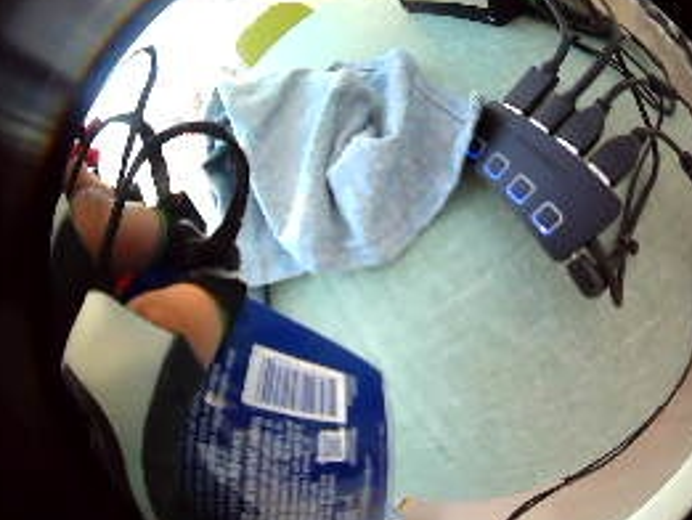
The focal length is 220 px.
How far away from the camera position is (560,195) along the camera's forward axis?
54 mm

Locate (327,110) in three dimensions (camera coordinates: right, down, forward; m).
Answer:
(-0.018, -0.101, 0.126)

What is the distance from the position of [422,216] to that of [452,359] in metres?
0.096

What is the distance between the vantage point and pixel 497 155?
8.1 centimetres

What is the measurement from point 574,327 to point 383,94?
199mm

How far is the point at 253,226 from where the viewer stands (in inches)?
7.94

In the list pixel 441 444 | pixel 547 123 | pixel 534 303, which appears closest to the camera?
pixel 547 123

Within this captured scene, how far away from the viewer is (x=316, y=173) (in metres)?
0.136

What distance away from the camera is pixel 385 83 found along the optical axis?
122 millimetres

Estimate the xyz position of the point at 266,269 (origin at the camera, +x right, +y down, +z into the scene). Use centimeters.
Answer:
(-7.5, 0.9, 19.9)

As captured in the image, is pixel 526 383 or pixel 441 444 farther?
pixel 441 444

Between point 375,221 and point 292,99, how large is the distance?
0.474 feet

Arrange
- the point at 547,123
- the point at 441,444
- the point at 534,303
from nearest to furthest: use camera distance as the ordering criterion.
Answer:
the point at 547,123, the point at 534,303, the point at 441,444

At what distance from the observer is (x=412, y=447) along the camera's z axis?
0.455 feet

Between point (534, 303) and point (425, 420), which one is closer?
point (534, 303)

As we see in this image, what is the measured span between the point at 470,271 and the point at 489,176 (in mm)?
56

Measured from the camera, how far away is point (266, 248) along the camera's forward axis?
0.199 meters

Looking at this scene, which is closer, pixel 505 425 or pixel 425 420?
pixel 505 425

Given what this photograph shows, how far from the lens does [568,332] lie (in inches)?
2.89

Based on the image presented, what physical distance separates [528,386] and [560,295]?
6.4cm

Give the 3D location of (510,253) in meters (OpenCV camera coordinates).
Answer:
(0.090, -0.004, 0.096)

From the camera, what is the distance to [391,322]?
0.484 ft

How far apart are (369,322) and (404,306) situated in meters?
0.032
